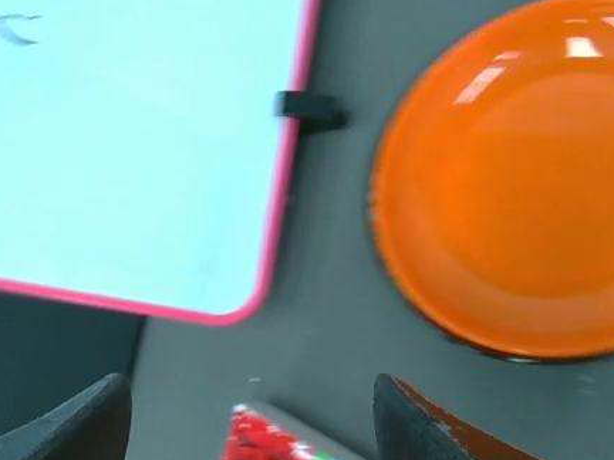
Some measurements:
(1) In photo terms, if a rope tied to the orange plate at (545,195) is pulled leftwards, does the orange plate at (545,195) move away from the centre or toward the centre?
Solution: Toward the centre.
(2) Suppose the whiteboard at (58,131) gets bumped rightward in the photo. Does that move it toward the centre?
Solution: Yes.
